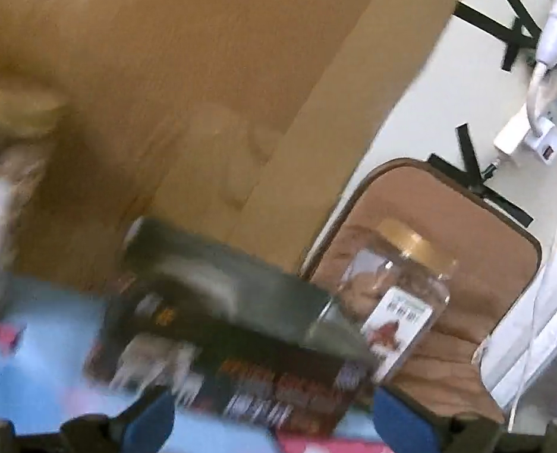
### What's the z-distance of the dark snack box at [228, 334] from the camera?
about 27.2 cm

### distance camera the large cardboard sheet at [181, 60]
about 35.4 cm

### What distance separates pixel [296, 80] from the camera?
about 39.2 cm

